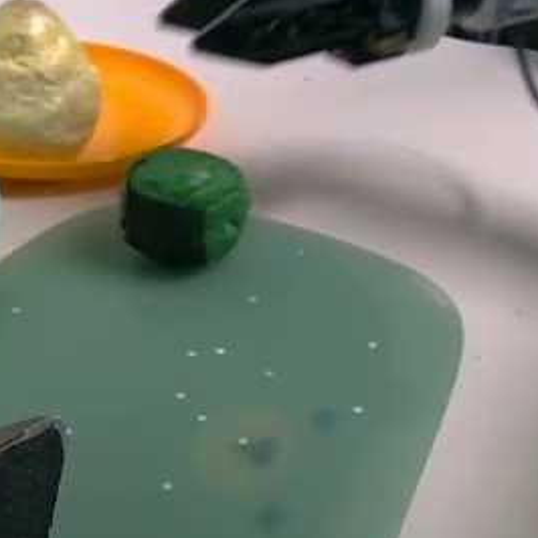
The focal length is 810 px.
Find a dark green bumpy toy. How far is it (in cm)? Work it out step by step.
Position in the image: (183, 195)
Endpoints: (124, 199), (246, 219)
Span in pixels = √((246 - 124)² + (219 - 199)²) = 124 px
Physical span ≈ 5.4 cm
Depth = focal length · physical span / span in pixels = 810 · 5.4 / 124 = 35.3 cm
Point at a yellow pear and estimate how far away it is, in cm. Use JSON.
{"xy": [31, 83], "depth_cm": 39.2}
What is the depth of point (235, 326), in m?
0.339
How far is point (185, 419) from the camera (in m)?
0.291
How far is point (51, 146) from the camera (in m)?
0.411
